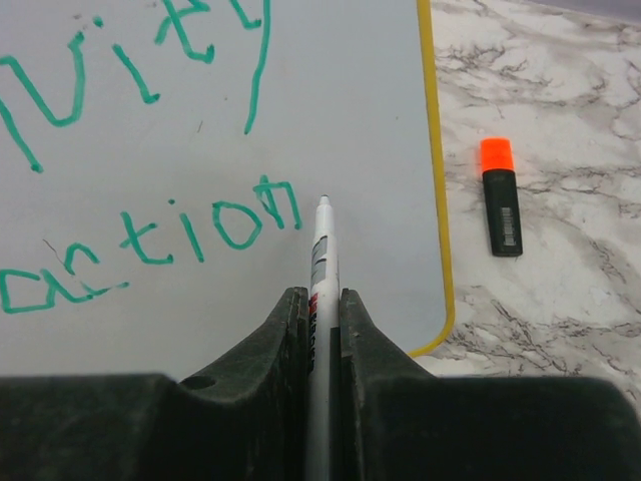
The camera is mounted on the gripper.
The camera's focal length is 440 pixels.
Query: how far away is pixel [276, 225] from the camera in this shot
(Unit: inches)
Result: The depth is 8.6 inches.
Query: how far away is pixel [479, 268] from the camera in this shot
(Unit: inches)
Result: The depth is 13.3 inches.
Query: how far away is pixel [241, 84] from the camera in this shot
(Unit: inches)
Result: The depth is 7.3 inches.
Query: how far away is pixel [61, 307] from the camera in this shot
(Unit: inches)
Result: The depth is 8.4 inches.
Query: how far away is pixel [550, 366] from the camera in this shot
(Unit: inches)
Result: The depth is 12.0 inches.
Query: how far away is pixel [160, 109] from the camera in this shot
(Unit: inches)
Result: The depth is 7.2 inches.
